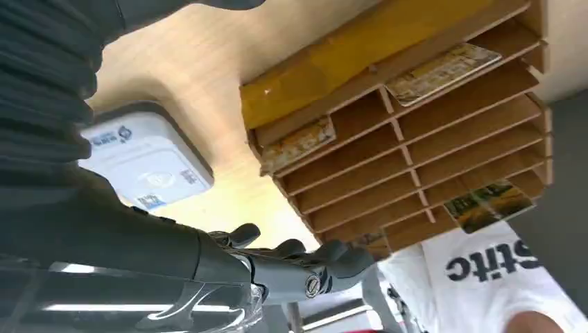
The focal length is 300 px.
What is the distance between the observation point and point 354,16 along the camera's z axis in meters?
0.23

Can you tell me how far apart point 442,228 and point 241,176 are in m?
0.23

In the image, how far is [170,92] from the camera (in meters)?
0.25

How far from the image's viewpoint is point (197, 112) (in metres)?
0.27

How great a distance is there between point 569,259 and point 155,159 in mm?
391

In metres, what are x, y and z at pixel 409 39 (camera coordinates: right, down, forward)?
(0.077, -0.086, 0.200)

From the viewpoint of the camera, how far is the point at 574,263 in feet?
0.91

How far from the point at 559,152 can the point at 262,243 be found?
1.513ft

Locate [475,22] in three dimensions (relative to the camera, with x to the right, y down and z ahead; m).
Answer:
(0.112, -0.091, 0.184)

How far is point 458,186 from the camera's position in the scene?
10.33 inches

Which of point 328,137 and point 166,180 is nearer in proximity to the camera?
point 328,137

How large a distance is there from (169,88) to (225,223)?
0.863 feet

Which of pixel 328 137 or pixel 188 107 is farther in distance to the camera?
pixel 188 107

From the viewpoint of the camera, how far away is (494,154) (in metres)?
0.24

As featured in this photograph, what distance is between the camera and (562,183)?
32.8 cm

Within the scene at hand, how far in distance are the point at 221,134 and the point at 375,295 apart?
3.44m

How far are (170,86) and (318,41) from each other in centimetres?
12.4

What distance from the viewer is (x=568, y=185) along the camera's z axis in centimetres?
32.4

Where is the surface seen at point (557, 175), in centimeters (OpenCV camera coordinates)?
(29.8, 0.8, 33.5)

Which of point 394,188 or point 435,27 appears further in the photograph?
point 394,188

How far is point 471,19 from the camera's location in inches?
7.34
